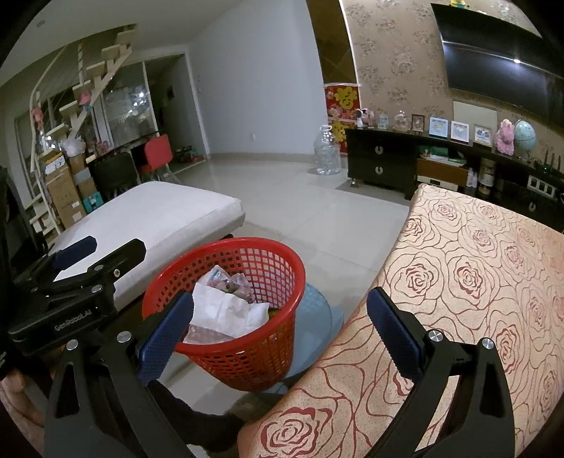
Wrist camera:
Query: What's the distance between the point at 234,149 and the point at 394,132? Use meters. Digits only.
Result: 2.41
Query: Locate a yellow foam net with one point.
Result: not in view
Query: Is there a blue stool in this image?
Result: yes
